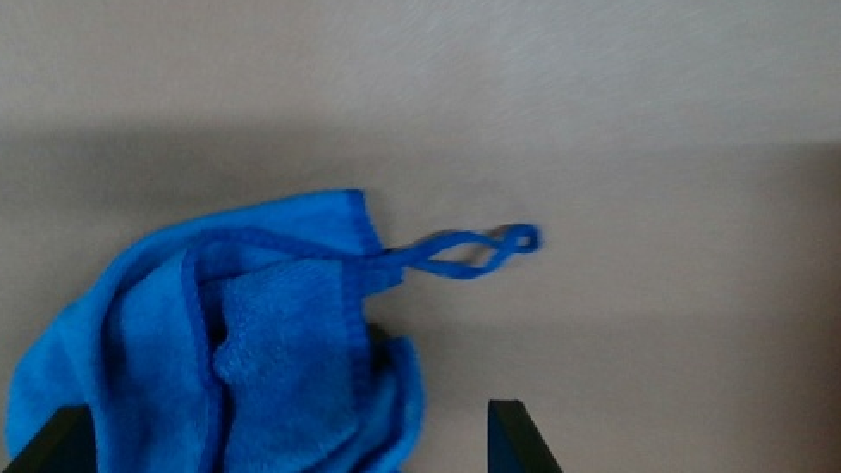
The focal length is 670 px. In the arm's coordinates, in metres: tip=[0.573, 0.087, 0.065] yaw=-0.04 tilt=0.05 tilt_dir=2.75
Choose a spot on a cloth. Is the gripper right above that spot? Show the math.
Cloth: pixel (238, 403)
Where the gripper would land: (301, 377)
Error right in the picture: about -0.017 m
Error up in the picture: about -0.006 m
Picture right, in the arm's axes = (cos(yaw), sin(yaw)) = (cos(-0.04), sin(-0.04)) = (0.999, -0.040)
Picture up, in the arm's axes = (-sin(yaw), cos(yaw)) = (0.040, 0.999)
Move = error right * picture right + error up * picture up = -0.017 * (0.999, -0.040) + (-0.006) * (0.040, 0.999) = (-0.017, -0.005) m
Target = tip + move = (0.573, 0.087) + (-0.017, -0.005) = (0.556, 0.082) m
Length of the move = sqrt((-0.017)^2 + (-0.005)^2) = 0.018 m
Lined up (within 0.02 m)? 0.018 < 0.02, so yes
